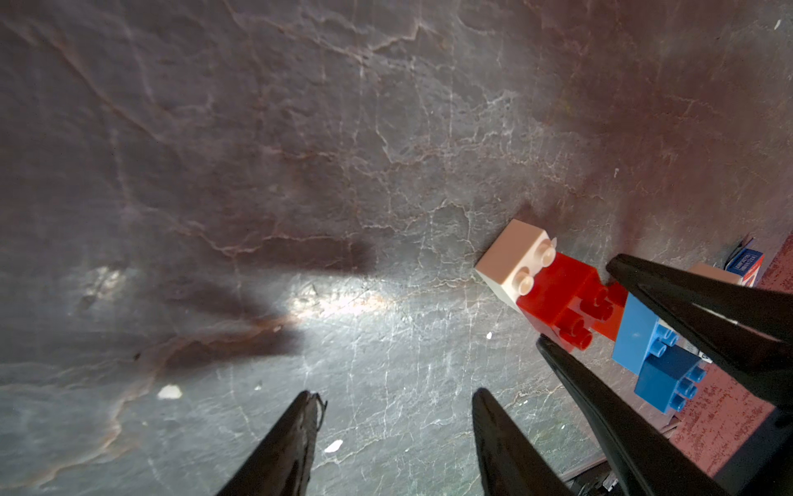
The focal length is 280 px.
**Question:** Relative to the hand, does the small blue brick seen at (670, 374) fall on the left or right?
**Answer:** Looks like right.

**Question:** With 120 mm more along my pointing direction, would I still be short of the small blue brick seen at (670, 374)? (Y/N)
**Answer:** N.

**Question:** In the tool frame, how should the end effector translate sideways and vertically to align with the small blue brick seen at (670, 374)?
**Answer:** Shift 185 mm right and 67 mm down.

